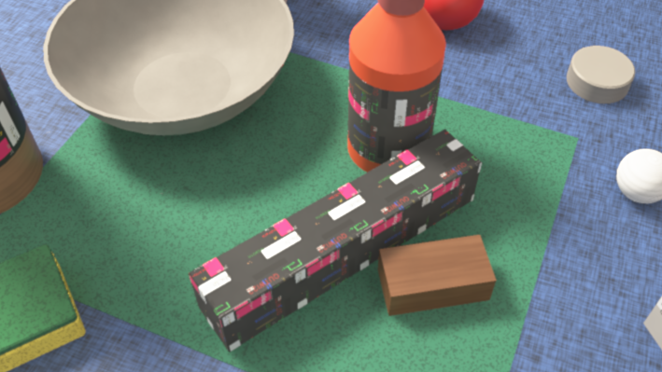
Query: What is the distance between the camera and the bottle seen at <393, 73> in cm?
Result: 47.0
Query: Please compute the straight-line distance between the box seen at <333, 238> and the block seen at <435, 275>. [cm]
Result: 7.0
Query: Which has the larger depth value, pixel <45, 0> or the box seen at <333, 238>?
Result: pixel <45, 0>
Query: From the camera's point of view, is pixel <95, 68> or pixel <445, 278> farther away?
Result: pixel <95, 68>
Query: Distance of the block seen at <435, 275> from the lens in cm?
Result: 47.1
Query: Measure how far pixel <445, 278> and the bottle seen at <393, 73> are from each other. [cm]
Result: 13.7
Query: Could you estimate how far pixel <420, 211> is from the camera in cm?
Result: 49.8
